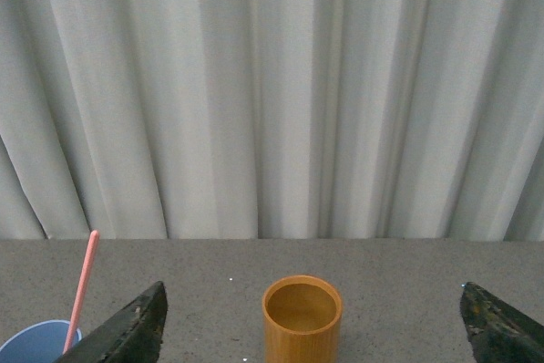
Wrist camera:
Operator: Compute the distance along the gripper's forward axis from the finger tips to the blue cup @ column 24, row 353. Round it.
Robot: 17 centimeters
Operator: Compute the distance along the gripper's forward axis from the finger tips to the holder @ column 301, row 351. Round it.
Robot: 16 centimeters
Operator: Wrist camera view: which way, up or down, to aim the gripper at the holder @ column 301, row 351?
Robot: down
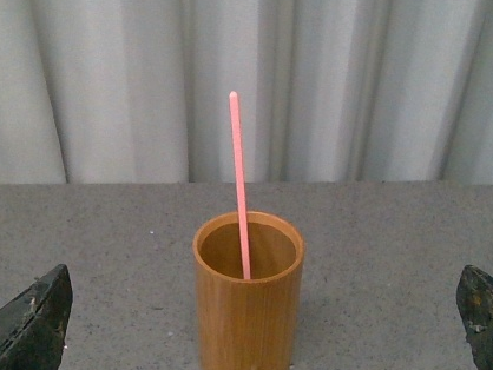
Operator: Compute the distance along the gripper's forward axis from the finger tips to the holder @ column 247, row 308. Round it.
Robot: 16 centimeters
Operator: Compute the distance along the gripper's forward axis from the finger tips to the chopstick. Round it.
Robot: 25 centimeters
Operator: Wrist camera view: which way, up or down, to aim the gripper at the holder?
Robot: down
